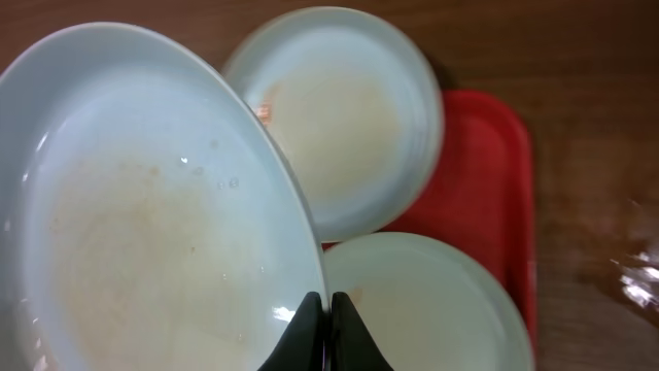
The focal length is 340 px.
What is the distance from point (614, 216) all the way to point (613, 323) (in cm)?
7.5

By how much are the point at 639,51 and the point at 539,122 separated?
0.087 m

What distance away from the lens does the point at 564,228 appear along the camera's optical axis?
248 millimetres

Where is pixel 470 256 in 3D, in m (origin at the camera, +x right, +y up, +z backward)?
(0.112, -0.056, -0.259)

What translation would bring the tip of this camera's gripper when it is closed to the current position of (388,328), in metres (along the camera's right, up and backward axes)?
(0.050, -0.080, -0.170)

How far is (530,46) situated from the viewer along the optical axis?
0.267m

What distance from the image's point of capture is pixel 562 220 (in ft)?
0.816

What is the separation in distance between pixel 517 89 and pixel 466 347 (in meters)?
0.206

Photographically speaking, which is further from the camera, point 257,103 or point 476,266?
point 257,103

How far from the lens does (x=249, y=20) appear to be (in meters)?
0.324

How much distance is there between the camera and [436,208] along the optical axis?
10.53 inches

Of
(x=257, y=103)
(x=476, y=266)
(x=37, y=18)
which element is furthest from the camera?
(x=37, y=18)

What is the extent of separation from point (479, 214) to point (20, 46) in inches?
20.62

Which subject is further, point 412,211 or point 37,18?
point 37,18

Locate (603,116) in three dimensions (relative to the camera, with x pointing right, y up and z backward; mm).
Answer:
(210, 51, -250)

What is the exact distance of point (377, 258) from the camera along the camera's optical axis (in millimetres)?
270

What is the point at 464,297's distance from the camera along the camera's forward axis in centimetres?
25.4

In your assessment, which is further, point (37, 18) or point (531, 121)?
point (37, 18)

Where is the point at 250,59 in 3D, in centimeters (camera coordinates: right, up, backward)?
(-6.5, 10.7, -28.6)

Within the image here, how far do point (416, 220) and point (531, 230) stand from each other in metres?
0.084

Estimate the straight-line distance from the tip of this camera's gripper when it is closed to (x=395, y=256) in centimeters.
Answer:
18.3

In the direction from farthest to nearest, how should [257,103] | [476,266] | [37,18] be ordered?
[37,18]
[257,103]
[476,266]

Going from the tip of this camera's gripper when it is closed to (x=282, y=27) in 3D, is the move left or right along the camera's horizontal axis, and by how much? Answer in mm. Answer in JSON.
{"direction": "left", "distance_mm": 37}

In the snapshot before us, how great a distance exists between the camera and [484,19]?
10.89 inches

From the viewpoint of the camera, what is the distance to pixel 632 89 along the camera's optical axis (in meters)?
0.248

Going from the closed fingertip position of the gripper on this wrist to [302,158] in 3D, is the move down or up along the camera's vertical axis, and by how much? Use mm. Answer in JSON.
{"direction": "up", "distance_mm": 57}

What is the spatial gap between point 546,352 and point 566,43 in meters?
0.237
